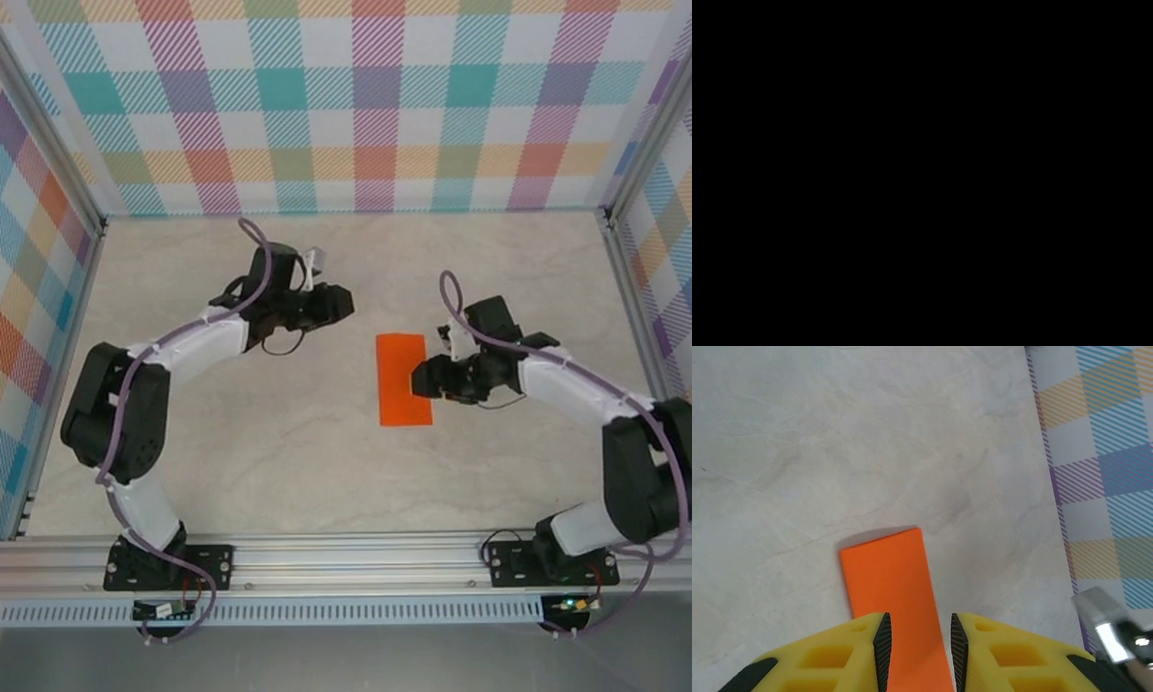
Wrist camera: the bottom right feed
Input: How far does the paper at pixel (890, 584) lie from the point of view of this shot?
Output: Maybe 25.1 cm.
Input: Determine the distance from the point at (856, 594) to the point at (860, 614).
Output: The distance is about 1.6 cm.
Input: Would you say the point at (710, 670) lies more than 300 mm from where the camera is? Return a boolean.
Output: false
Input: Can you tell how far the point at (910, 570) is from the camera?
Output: Roughly 27.0 cm from the viewpoint.
